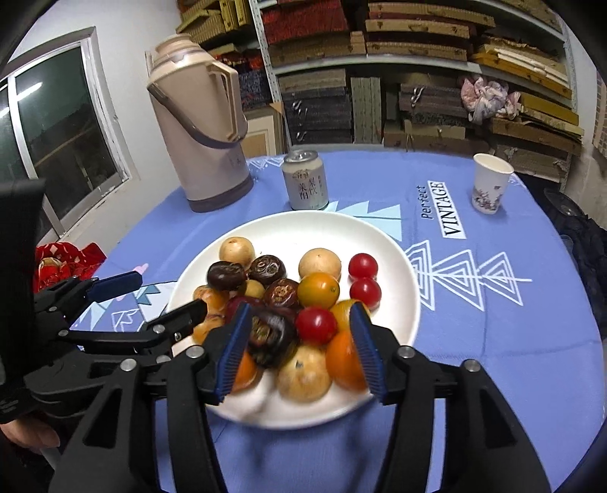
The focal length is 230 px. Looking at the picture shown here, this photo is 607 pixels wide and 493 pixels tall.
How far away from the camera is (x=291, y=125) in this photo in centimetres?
126.9

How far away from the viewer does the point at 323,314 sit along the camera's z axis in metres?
0.165

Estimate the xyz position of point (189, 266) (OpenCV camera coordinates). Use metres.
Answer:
(-0.136, 0.021, 0.266)

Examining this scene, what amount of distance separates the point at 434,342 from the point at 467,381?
6.03 inches

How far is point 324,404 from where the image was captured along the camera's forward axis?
0.144 metres

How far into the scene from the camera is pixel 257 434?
0.146 m

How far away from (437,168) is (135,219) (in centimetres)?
148.9

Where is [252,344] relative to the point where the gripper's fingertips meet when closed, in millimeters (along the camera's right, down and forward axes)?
(-35, 31, 26)

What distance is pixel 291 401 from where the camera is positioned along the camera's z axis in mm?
158

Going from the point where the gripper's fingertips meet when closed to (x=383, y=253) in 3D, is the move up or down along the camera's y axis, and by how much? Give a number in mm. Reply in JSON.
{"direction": "up", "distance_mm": 32}

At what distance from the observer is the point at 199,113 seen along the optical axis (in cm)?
33.5

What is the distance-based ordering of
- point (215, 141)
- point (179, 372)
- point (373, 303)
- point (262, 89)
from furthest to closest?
1. point (262, 89)
2. point (215, 141)
3. point (373, 303)
4. point (179, 372)

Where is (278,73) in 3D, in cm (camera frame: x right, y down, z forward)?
(-12.2, -100.0, 104.6)

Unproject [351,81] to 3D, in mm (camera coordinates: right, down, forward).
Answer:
(277, -899, 986)

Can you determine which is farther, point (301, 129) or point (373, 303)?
point (301, 129)

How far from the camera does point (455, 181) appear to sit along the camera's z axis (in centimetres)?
37.5

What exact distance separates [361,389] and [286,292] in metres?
0.115

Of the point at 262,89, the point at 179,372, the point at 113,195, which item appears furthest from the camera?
the point at 262,89

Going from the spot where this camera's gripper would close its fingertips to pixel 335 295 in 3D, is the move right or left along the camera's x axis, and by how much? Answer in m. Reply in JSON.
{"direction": "right", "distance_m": 0.029}

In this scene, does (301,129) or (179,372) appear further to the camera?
(301,129)

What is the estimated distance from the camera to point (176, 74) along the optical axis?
10.80 inches

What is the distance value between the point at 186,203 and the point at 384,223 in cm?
44.6

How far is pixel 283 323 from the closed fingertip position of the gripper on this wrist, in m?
0.034

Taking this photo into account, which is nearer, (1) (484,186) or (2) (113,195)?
(1) (484,186)

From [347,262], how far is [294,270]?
0.062m

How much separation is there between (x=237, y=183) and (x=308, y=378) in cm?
40.4

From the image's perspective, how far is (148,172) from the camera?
3.849 feet
